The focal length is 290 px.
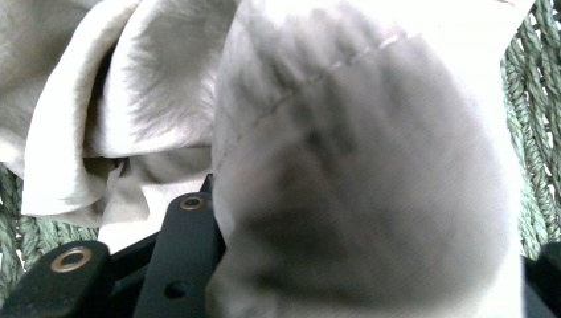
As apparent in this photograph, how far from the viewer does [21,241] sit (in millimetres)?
126

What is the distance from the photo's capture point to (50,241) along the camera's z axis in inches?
4.98

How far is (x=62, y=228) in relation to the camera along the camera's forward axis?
0.401ft

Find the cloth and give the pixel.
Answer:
(357, 172)
